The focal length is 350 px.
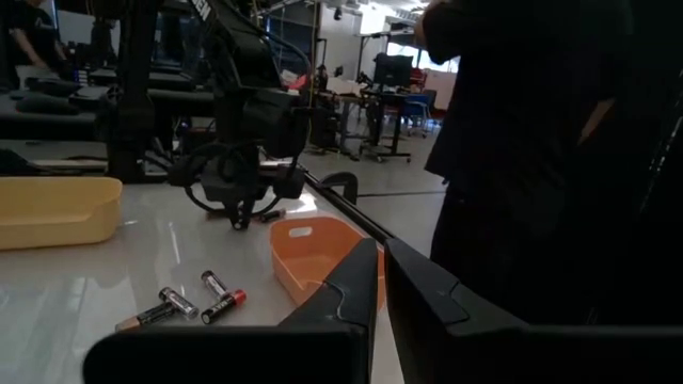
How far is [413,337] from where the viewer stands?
0.08 metres

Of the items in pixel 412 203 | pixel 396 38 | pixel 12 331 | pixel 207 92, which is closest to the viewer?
pixel 12 331

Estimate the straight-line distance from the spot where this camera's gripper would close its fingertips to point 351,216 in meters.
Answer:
0.52

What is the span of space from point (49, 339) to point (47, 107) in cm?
89.4

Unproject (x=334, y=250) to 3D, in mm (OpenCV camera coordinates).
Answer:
(-12, 72, 457)

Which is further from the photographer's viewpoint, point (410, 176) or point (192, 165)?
point (410, 176)

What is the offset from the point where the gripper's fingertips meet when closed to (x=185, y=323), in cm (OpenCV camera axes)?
(-16.0, 10.2, 21.5)

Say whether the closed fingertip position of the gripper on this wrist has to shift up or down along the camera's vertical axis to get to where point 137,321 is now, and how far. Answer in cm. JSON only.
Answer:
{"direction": "down", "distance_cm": 9.4}

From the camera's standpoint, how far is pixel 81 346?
0.28 meters

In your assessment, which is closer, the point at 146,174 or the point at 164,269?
the point at 164,269

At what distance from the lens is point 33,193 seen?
1.505ft

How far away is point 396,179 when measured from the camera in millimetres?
4267

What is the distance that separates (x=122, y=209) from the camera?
1.778 feet

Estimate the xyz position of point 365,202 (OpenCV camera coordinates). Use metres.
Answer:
(0.208, 0.069, 3.378)

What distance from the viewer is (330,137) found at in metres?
4.95

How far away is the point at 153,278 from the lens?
384 millimetres

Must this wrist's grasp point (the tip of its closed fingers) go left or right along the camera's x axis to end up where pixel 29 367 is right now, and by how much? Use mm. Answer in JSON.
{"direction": "left", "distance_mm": 249}

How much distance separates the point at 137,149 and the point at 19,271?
1.077 ft

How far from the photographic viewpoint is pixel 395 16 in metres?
4.89

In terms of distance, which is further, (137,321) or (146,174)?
(146,174)

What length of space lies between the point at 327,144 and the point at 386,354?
474.7cm

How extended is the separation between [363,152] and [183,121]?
165.46 inches

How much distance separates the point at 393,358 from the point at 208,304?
0.19 metres

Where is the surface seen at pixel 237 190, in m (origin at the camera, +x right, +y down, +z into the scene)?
(-0.141, -0.006, 0.458)

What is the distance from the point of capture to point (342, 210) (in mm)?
656

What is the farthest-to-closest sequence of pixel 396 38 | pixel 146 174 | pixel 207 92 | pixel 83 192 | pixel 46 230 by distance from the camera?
pixel 396 38 → pixel 207 92 → pixel 146 174 → pixel 83 192 → pixel 46 230

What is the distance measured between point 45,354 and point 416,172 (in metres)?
4.65
